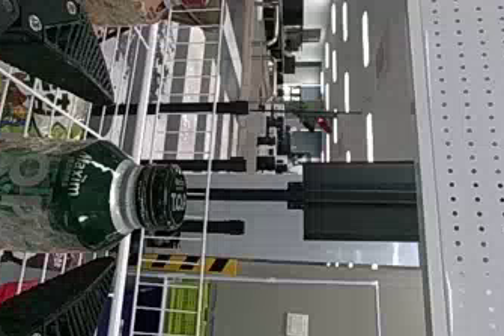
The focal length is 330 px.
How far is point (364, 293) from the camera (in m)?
1.85
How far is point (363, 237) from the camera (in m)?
1.33
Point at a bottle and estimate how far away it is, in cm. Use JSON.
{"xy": [62, 195], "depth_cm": 15.9}
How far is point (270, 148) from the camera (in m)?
9.16
